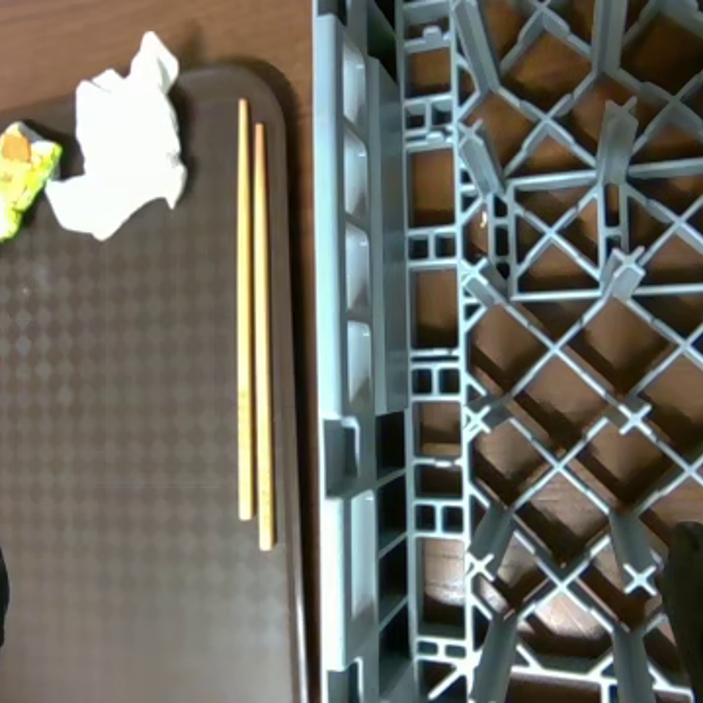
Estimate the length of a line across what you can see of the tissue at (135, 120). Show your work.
Physical size ≈ 12.3 cm
Edges: (97, 239), (161, 42)
Size in the image = √((161 − 97)² + (239 − 42)²) = 207 px
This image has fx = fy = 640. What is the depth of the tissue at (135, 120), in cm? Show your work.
Depth = focal length × physical size / size in the image = 640 × 12.3 / 207 = 38.0 cm
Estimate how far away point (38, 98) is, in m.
0.428
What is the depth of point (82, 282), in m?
0.406
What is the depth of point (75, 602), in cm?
40.0
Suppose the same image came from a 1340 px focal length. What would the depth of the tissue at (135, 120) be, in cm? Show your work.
Depth = focal length × physical size / size in the image = 1340 × 12.3 / 207 = 79.6 cm
